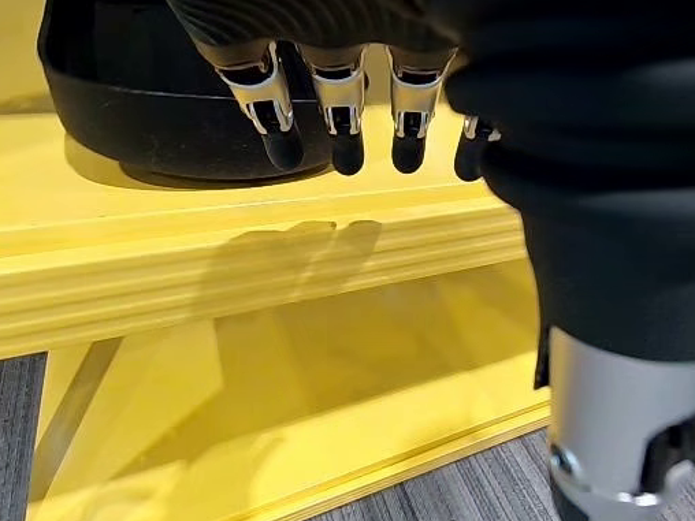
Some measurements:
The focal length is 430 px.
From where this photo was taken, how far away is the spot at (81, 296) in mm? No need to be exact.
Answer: 177mm
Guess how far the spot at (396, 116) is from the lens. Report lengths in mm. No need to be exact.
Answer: 148mm
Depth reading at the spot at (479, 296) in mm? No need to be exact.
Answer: 615mm
